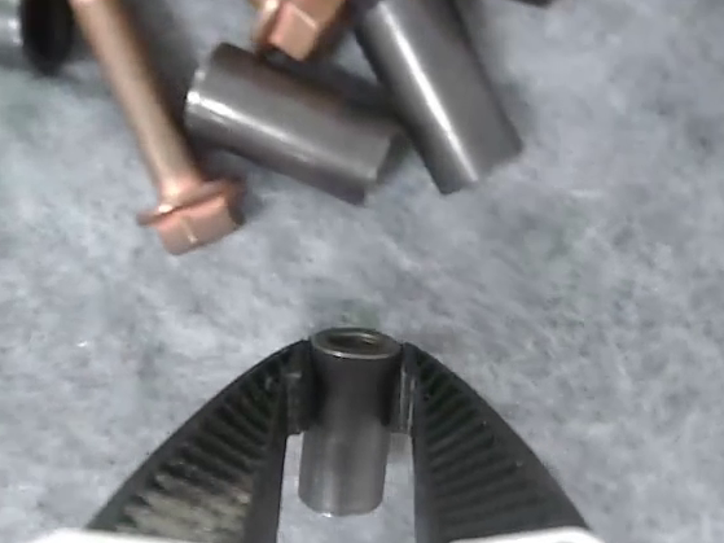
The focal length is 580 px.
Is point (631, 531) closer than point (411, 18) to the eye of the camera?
No

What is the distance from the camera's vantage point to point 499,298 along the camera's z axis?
0.123 m

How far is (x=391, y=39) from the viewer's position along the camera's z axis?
98 millimetres

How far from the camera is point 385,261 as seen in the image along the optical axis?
0.399 feet

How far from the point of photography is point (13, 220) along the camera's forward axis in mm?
121

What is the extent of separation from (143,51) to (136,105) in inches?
0.40

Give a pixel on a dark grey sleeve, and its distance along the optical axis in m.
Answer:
(346,436), 0.115 m

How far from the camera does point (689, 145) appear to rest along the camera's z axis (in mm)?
115

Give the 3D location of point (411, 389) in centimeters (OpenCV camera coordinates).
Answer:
(1.0, 2.3, 11.3)

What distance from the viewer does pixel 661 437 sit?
0.422 ft

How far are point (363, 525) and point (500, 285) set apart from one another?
6.4cm

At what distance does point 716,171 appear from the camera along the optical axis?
4.56 inches

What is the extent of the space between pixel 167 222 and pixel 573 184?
0.258 feet

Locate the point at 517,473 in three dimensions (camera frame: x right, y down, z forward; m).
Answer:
(0.024, 0.031, 0.090)

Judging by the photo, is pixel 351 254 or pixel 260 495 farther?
pixel 351 254

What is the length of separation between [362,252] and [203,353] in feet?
0.132

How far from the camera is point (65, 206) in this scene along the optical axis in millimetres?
120
